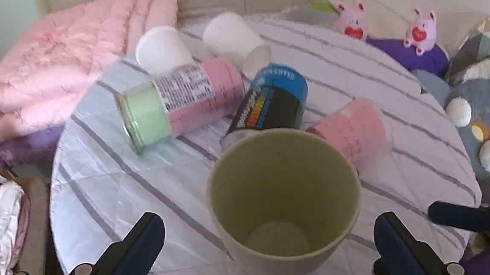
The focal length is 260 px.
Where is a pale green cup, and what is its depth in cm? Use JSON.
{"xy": [284, 203], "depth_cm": 19.6}
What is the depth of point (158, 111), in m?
0.235
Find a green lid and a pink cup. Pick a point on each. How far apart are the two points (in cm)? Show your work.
Green lid: at (148, 115), depth ≈ 23.2 cm
Pink cup: at (352, 133), depth ≈ 22.4 cm
Offset across the image ≈ 18.9 cm
Depth offset = 23.2 - 22.4 = 0.8 cm
Distance = √(offset across the image² + depth offset²) = √(18.9² + 0.8²) = 18.9 cm
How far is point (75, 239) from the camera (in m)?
0.185
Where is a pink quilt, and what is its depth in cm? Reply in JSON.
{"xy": [55, 68], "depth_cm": 64.4}
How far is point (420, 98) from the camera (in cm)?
35.3
